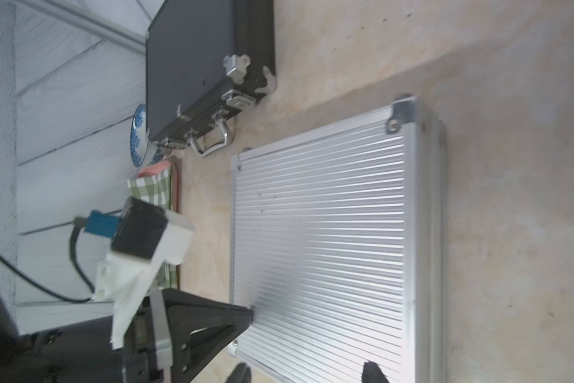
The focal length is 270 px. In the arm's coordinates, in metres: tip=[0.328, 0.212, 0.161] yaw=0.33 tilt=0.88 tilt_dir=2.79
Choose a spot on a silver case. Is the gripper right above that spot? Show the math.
Silver case: at (338, 197)
Spot straight below the gripper: (412, 307)
Error right in the image ≈ -0.053 m
Error up in the image ≈ 0.065 m
Image right, in the arm's axes = (cos(yaw), sin(yaw)) = (cos(0.33), sin(0.33)) = (0.946, 0.324)
Image up, in the arm's axes = (-sin(yaw), cos(yaw)) = (-0.324, 0.946)
Move = error right × image right + error up × image up = -0.053 × (0.946, 0.324) + 0.065 × (-0.324, 0.946) = (-0.071, 0.044) m
Goal = tip + move = (0.328, 0.212) + (-0.071, 0.044) = (0.257, 0.256) m
Length of the move = √((-0.071)² + 0.044²) = 0.084 m
Lined up (within 0.02 m)? 0.084 ≥ 0.02, so no
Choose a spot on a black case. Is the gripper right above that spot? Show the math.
Black case: at (214, 18)
Spot straight below the gripper: (412, 307)
Error right in the image ≈ -0.231 m
Error up in the image ≈ 0.275 m
Image right, in the arm's axes = (cos(yaw), sin(yaw)) = (cos(0.33), sin(0.33)) = (0.946, 0.324)
Image up, in the arm's axes = (-sin(yaw), cos(yaw)) = (-0.324, 0.946)
Move = error right × image right + error up × image up = -0.231 × (0.946, 0.324) + 0.275 × (-0.324, 0.946) = (-0.308, 0.185) m
Goal = tip + move = (0.328, 0.212) + (-0.308, 0.185) = (0.020, 0.397) m
Length of the move = √((-0.308)² + 0.185²) = 0.359 m
Lined up (within 0.02 m)? 0.359 ≥ 0.02, so no
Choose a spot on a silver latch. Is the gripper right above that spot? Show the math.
Silver latch: at (235, 63)
Spot straight below the gripper: (412, 307)
Error right in the image ≈ -0.191 m
Error up in the image ≈ 0.210 m
Image right, in the arm's axes = (cos(yaw), sin(yaw)) = (cos(0.33), sin(0.33)) = (0.946, 0.324)
Image up, in the arm's axes = (-sin(yaw), cos(yaw)) = (-0.324, 0.946)
Move = error right × image right + error up × image up = -0.191 × (0.946, 0.324) + 0.210 × (-0.324, 0.946) = (-0.249, 0.137) m
Goal = tip + move = (0.328, 0.212) + (-0.249, 0.137) = (0.079, 0.349) m
Length of the move = √((-0.249)² + 0.137²) = 0.284 m
Lined up (within 0.02 m)? 0.284 ≥ 0.02, so no
